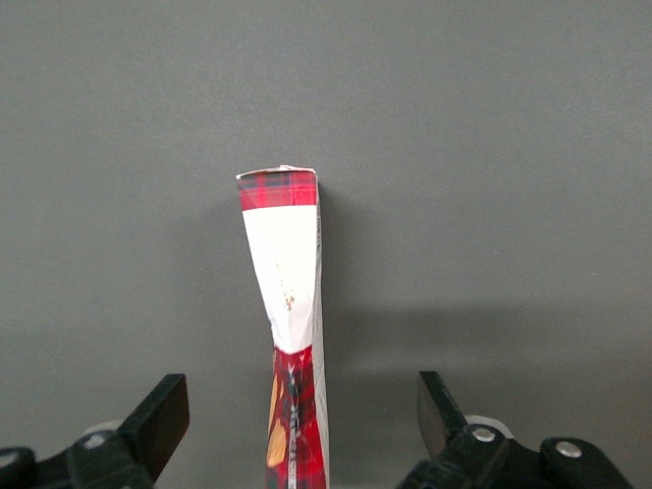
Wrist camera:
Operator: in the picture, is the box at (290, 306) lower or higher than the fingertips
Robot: higher
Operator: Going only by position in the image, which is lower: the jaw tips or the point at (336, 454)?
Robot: the point at (336, 454)
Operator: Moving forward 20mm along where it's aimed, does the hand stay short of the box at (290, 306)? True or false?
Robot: true
